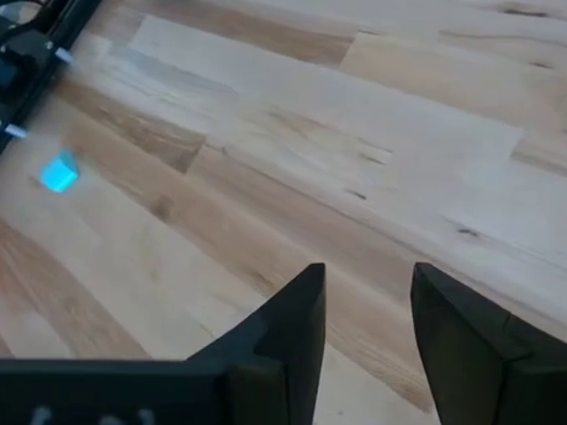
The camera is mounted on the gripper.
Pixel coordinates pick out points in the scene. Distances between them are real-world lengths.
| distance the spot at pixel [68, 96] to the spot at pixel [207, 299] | 339 millimeters |
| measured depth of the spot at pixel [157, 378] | 36 millimeters |
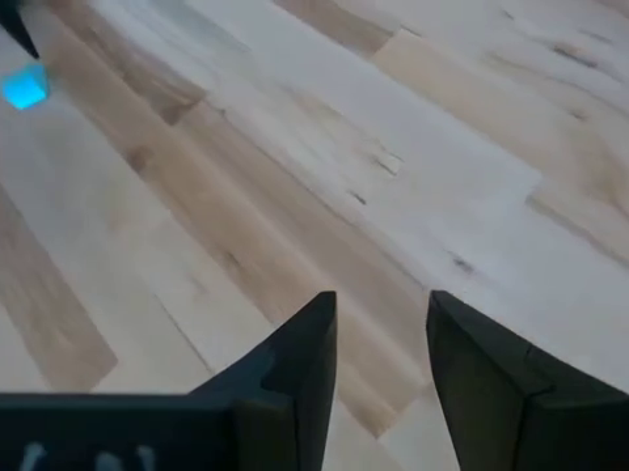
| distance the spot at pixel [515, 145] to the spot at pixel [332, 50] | 156 millimeters |
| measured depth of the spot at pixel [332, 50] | 321 millimeters |
